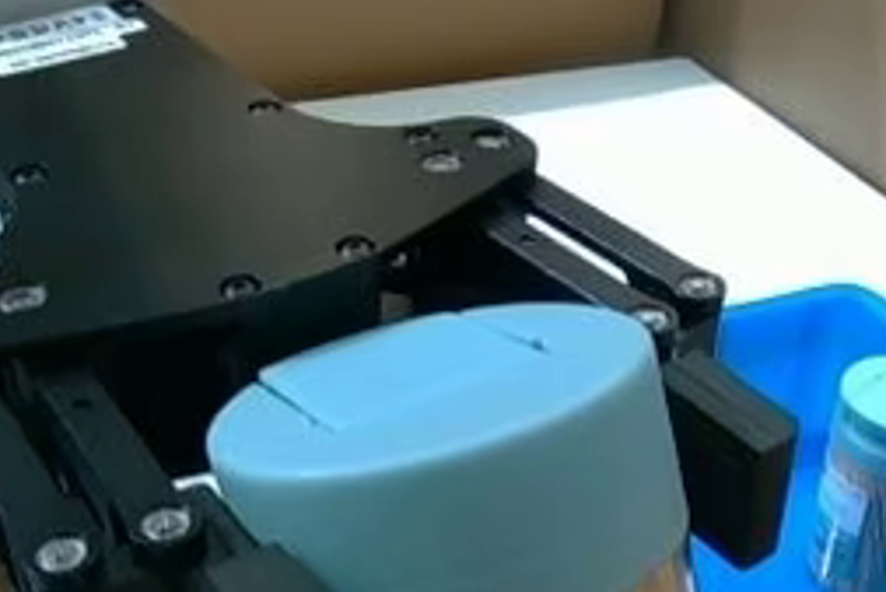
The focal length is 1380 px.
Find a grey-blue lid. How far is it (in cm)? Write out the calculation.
Pixel: (464, 467)
Opposite edges: (257, 532), (665, 430)
Size in the image = √((665 − 257)² + (532 − 430)²) = 421 px
True size ≈ 4.2 cm
Distance from the camera = focal length × true size ÷ size in the image = 1380 × 4.2 ÷ 421 = 13.8 cm
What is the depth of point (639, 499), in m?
0.14
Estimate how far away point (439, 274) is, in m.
0.19
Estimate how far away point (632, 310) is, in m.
0.17
